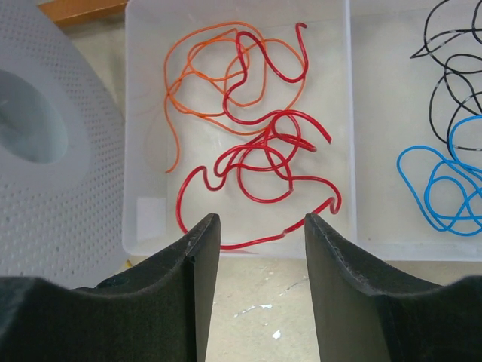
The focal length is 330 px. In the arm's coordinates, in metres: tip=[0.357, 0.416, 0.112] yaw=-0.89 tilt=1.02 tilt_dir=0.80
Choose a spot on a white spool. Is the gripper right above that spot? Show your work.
White spool: at (14, 181)
Going straight down, the gripper lands at: (288, 220)
Offset right in the picture ~ -0.120 m
Offset up in the picture ~ 0.019 m
Picture right, in the arm's axes = (cos(yaw), sin(yaw)) = (cos(-0.89), sin(-0.89)) = (0.629, -0.777)
Picture up, in the arm's axes = (-sin(yaw), cos(yaw)) = (0.777, 0.629)
Move = offset right * picture right + offset up * picture up = -0.120 * (0.629, -0.777) + 0.019 * (0.777, 0.629) = (-0.061, 0.105) m
Goal = tip + move = (0.357, 0.416) + (-0.061, 0.105) = (0.296, 0.521) m
Distance to move = sqrt((-0.061)**2 + 0.105**2) = 0.121 m
Lined up (within 0.02 m)? 0.121 >= 0.02, so no
